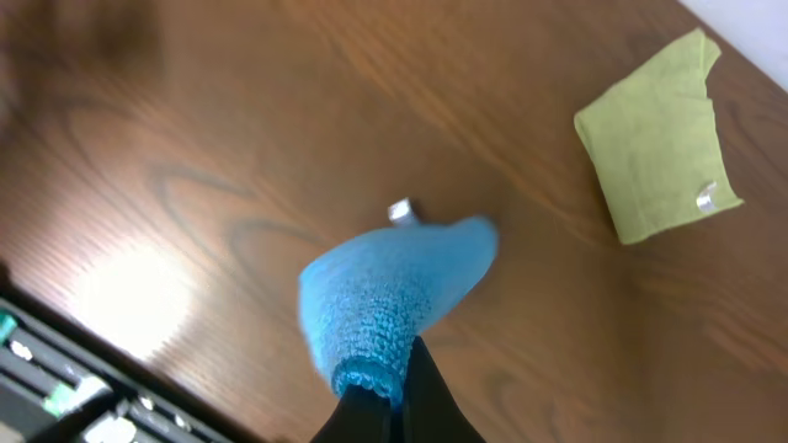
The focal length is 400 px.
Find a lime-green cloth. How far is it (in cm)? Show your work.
Position in the image: (647, 131)
Opposite edges: (640, 68), (695, 220)
Size in pixels = √((695 − 640)² + (220 − 68)²) = 162 px
Actual size ≈ 20.2 cm
Distance from the camera = focal length × actual size ÷ size in pixels = 400 × 20.2 ÷ 162 = 49.9 cm
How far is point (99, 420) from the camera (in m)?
0.342
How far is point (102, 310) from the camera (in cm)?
39.2
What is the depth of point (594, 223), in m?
0.483
